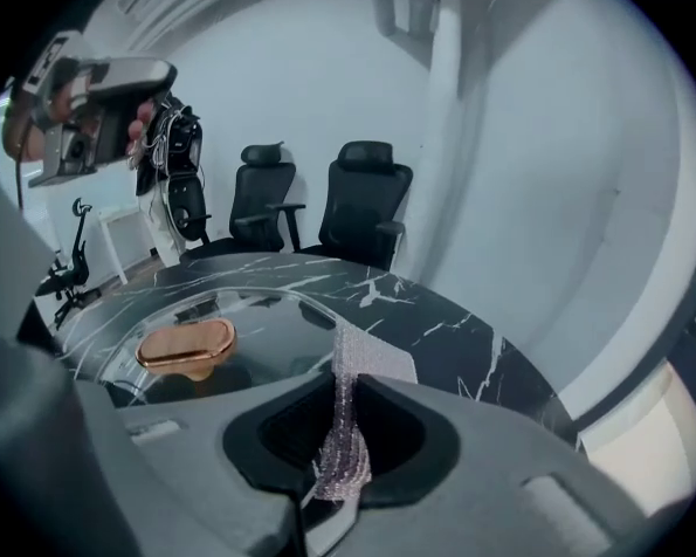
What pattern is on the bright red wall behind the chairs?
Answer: The wall behind the chairs isn't red; it's a plain pale white or grey.
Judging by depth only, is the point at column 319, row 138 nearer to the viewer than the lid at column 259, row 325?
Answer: No.
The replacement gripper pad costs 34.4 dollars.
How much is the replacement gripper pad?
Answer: 34.4 dollars
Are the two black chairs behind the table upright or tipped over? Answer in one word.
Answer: Upright
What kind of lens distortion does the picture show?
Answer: Strong fisheye curving, with dark corners
